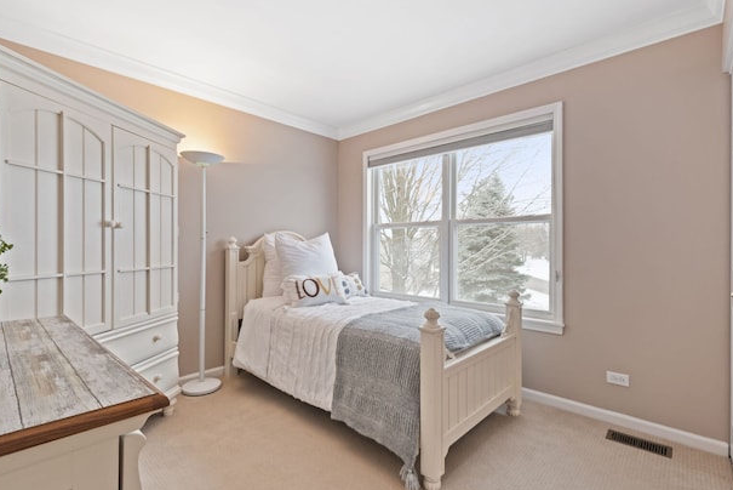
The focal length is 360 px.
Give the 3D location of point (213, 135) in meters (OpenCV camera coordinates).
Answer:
(-1.33, -0.95, 3.07)

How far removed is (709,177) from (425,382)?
196cm

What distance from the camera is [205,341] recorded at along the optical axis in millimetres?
3012

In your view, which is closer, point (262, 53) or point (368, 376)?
point (368, 376)

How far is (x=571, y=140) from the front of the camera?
8.22 ft

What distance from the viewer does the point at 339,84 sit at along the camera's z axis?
2.97m

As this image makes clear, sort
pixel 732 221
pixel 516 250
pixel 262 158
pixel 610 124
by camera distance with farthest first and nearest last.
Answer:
pixel 262 158 > pixel 516 250 > pixel 610 124 > pixel 732 221

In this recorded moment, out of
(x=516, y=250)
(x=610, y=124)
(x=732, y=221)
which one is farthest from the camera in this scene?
(x=516, y=250)

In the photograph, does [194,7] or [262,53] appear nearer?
[194,7]

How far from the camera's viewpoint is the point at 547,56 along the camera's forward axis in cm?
256

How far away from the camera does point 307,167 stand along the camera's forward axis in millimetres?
3793

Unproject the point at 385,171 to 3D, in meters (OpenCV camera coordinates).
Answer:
(0.20, -0.78, 3.80)

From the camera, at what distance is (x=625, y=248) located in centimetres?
228

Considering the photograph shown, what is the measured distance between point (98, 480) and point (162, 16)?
2.40m

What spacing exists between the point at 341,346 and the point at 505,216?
172 centimetres

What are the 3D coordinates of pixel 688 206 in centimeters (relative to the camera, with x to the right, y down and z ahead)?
(185, -22, 208)

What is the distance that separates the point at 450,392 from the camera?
178 cm

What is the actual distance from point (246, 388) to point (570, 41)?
11.3 ft

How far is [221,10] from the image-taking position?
2036 millimetres

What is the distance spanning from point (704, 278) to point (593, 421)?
109 centimetres

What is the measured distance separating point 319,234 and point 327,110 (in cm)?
128

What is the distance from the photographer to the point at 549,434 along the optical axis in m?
2.17

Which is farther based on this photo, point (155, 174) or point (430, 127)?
point (430, 127)
